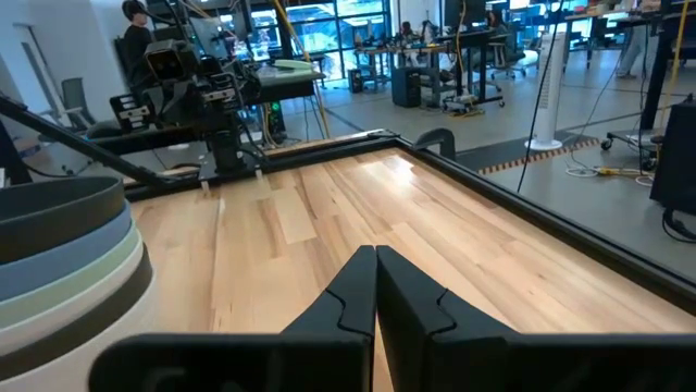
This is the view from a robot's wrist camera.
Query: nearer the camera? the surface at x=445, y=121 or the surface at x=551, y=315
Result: surface at x=551, y=315
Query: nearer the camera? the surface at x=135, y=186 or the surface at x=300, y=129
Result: surface at x=135, y=186
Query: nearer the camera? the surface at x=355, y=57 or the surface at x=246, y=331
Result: surface at x=246, y=331
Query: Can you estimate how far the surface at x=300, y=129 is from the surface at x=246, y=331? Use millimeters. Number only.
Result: 3343
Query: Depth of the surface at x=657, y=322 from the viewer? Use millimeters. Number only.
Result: 281
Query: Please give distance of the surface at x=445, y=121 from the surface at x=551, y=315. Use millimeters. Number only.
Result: 3851
